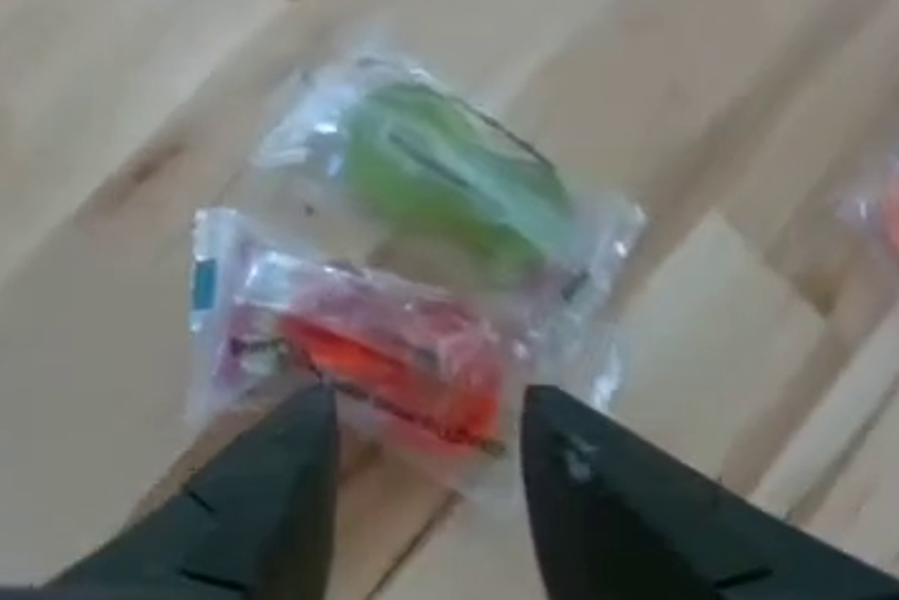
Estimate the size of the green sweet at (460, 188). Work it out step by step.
Real size: about 4.9 cm
Edges: (347, 109), (555, 254)
Size in the image = sqrt((555 - 347)^2 + (254 - 109)^2) = 254 px
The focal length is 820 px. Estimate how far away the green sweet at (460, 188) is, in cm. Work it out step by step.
Depth = focal length * real size / size in the image = 820 * 4.9 / 254 = 15.8 cm
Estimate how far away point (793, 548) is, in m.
0.06
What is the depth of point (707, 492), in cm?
7.5
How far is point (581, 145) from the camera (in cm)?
16.2
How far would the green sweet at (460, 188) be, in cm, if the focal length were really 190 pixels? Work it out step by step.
Depth = focal length * real size / size in the image = 190 * 4.9 / 254 = 3.7 cm
